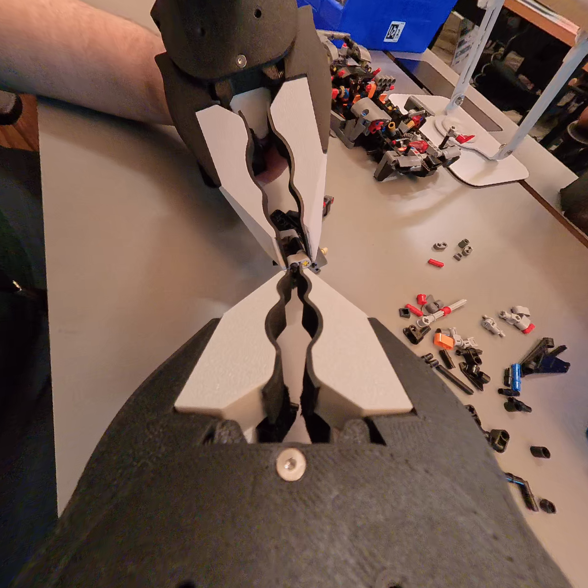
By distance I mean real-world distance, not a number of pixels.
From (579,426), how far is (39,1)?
0.555 m

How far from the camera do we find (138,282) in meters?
0.179

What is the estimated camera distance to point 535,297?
10.45 inches

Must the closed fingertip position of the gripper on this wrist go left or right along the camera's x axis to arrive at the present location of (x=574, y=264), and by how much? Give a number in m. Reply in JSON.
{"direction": "right", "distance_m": 0.354}

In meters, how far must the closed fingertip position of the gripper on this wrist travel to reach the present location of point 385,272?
0.121

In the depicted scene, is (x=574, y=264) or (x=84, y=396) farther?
(x=574, y=264)

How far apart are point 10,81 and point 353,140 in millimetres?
345

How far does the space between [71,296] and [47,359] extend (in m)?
0.089

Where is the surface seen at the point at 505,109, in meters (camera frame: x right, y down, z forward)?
(1.509, -1.319, 1.760)

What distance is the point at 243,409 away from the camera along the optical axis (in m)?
0.066

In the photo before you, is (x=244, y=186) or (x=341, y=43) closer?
(x=244, y=186)

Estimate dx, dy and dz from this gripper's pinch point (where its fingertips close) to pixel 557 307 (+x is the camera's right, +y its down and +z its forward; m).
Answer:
(0.284, 0.030, 0.113)

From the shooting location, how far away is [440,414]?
63 millimetres

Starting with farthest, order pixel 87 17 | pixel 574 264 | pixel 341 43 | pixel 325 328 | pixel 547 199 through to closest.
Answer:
pixel 341 43
pixel 547 199
pixel 574 264
pixel 87 17
pixel 325 328

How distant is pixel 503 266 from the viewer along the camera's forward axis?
27.8 centimetres

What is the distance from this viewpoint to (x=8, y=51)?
206mm

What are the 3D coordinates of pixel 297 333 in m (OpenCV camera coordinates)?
(0.003, 0.030, 0.188)

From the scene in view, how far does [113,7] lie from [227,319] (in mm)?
548

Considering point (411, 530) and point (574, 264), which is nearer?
point (411, 530)

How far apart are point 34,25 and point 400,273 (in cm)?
37.1

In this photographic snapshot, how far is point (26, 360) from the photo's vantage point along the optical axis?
194mm

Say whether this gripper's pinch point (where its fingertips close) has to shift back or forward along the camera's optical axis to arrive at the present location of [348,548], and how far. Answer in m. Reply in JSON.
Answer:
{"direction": "back", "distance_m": 0.113}

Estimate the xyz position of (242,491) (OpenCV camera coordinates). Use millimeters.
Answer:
(-10, 36, 45)

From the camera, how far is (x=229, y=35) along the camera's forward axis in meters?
0.130

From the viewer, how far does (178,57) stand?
0.131m

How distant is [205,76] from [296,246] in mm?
106

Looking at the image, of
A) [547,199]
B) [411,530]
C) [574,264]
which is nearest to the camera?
[411,530]
